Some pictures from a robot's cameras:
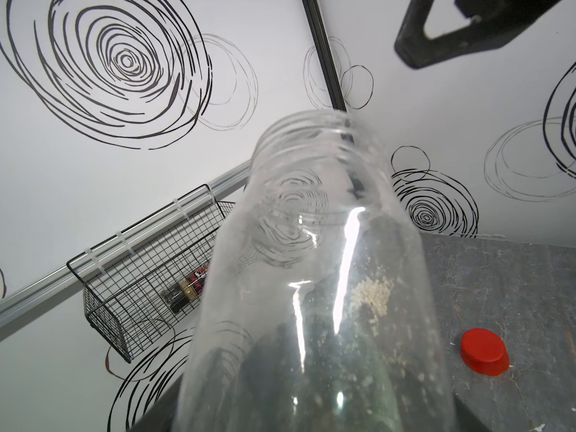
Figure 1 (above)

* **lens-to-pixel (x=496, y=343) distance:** 39.9 cm
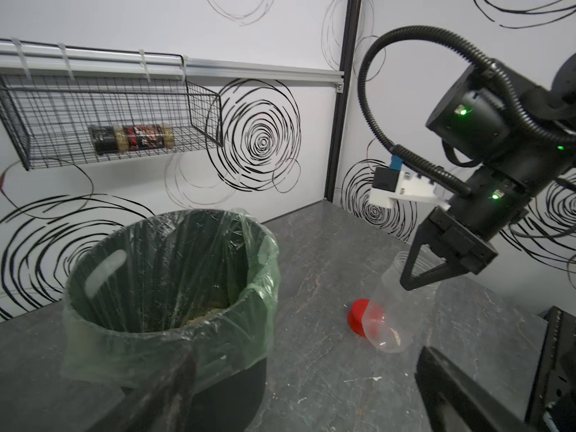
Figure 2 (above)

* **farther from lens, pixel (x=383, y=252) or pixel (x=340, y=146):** Pixel (x=340, y=146)
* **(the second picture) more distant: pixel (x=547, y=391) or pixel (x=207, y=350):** Pixel (x=547, y=391)
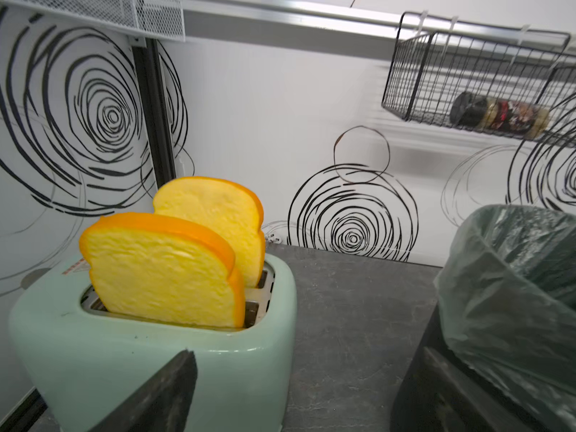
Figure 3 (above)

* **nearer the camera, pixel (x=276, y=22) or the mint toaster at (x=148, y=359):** The mint toaster at (x=148, y=359)
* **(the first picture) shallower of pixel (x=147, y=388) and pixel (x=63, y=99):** Pixel (x=63, y=99)
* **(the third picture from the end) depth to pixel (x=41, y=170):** 39.6 cm
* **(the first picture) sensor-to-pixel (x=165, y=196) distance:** 50.0 cm
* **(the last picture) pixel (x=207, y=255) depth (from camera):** 16.2 cm
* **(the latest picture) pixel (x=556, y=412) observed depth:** 10.9 cm
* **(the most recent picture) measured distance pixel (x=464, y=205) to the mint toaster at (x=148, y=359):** 59.1 cm
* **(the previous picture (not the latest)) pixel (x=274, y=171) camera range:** 80.5 cm
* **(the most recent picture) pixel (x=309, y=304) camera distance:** 42.4 cm
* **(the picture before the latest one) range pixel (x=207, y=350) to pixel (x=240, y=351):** 3.1 cm
